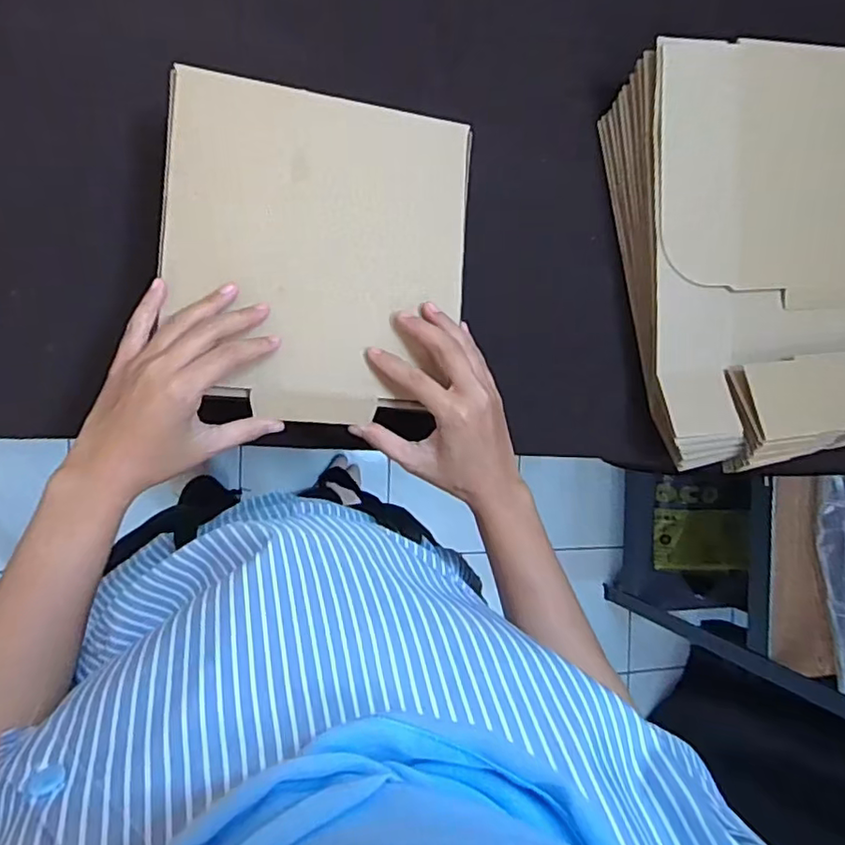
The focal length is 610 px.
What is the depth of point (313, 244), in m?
0.405
